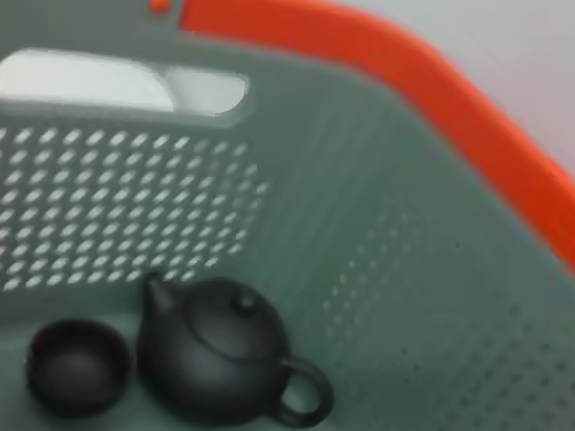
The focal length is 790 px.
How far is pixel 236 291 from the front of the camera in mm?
394

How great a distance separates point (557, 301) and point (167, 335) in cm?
17.6

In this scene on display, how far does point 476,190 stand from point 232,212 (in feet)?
0.395

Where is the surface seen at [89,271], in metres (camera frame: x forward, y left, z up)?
(0.376, 0.093, -0.027)

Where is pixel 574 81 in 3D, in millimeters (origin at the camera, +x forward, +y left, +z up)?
(363, -131, 61)

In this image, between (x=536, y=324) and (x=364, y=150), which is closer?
(x=536, y=324)

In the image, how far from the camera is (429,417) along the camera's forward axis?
14.38 inches

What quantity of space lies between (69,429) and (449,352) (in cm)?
17.2

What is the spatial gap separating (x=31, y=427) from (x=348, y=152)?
187 millimetres

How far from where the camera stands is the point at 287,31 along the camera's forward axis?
0.332 m

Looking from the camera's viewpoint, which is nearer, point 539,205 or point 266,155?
point 539,205

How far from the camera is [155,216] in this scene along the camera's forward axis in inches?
14.54

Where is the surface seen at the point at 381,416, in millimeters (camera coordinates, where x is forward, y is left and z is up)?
(389, -47, -100)

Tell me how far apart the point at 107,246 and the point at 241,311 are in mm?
71

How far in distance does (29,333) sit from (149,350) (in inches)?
2.24

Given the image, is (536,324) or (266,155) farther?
(266,155)

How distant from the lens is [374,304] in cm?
39.0

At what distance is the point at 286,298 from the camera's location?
42.3cm

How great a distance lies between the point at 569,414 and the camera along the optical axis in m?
0.308

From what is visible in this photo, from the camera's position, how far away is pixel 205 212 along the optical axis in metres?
0.380

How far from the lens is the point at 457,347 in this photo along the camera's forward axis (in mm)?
352
